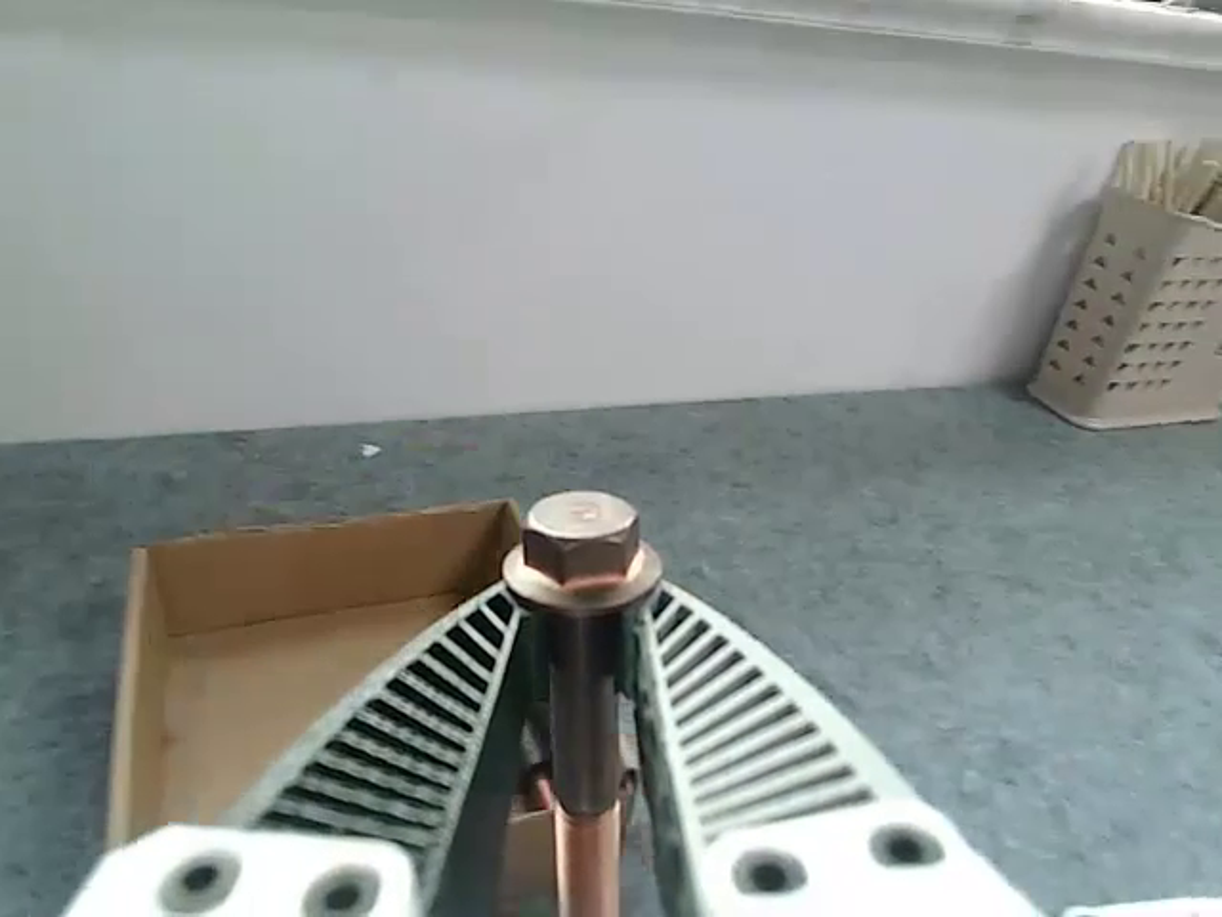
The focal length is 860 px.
How wide does the hand have to open to take the bolt at (583, 554)? Use inches. Return JSON. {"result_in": 0.6}
Could you estimate how far the perforated beige holder at (1146, 287) is from the camera? Use inches. Return JSON. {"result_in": 22.5}
